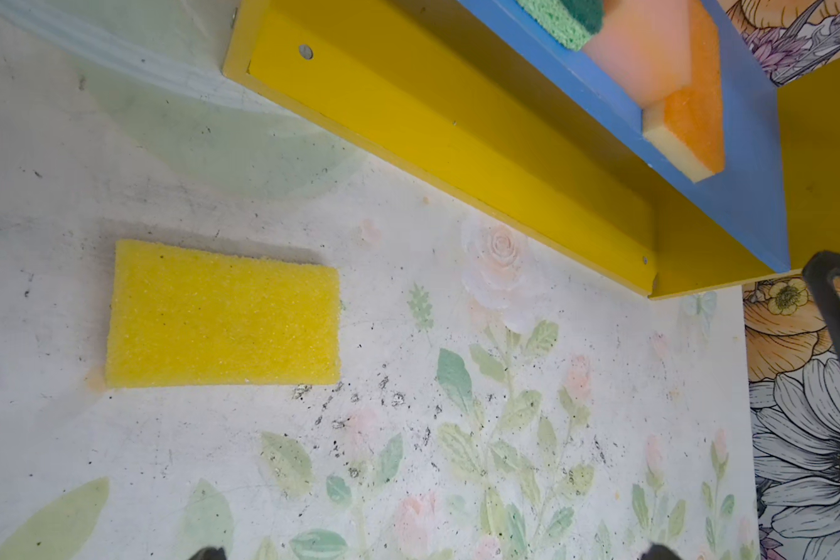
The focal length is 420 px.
Question: Working up from the photo's lower edge, would the orange sponge seen at (683, 122) be met sooner than the stray yellow sponge seen at (214, 319)?
[A] yes
[B] no
Answer: B

Question: Is more or less of the orange sponge seen at (683, 122) found on the photo's left half than on its right half?
[A] more
[B] less
Answer: B

Question: If the items were listed from top to bottom as they appear in the image, would the orange sponge seen at (683, 122) come before the stray yellow sponge seen at (214, 319)?
[A] yes
[B] no
Answer: A

Question: Say someone nudges the orange sponge seen at (683, 122) straight away from the middle of the picture. Would it slide right or left?
[A] right
[B] left
Answer: A

